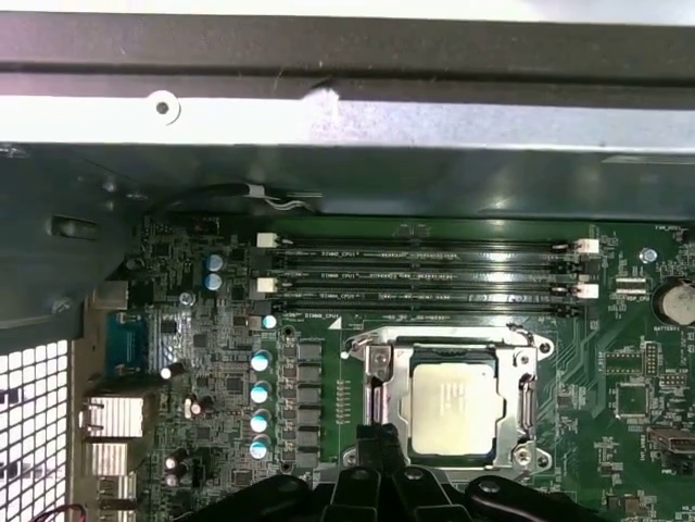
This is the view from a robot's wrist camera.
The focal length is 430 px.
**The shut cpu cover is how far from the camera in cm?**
20.4

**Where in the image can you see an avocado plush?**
no avocado plush in view

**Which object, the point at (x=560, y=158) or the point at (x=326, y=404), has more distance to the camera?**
point at (x=326, y=404)

